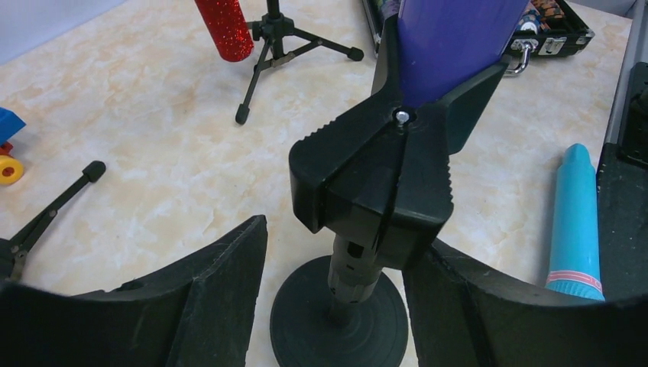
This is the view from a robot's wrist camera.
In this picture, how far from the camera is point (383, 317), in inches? 10.0 in
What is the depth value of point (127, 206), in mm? 323 mm
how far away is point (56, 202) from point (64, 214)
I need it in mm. 20 mm
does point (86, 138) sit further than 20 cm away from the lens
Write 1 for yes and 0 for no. 1
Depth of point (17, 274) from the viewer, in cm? 27.2 cm
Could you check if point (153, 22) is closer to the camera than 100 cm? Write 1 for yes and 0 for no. 1
